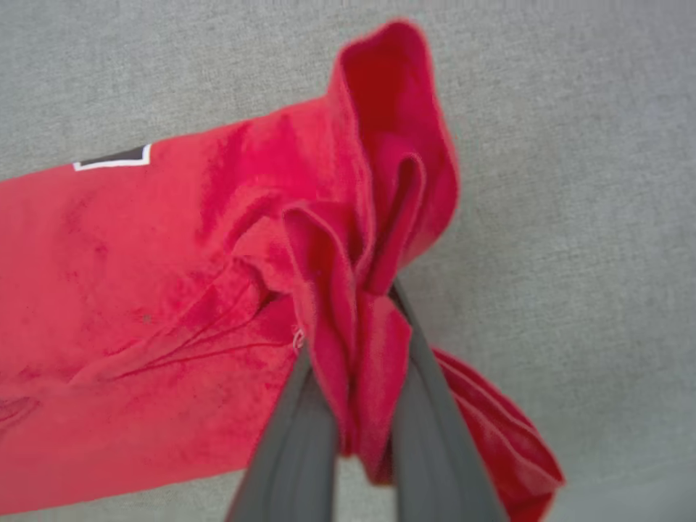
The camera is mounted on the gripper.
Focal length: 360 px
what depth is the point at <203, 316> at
The camera is 0.143 m from the point at <203, 316>.
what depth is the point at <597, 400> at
The camera is 0.141 m from the point at <597, 400>.
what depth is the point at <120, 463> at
The camera is 0.155 m from the point at <120, 463>.
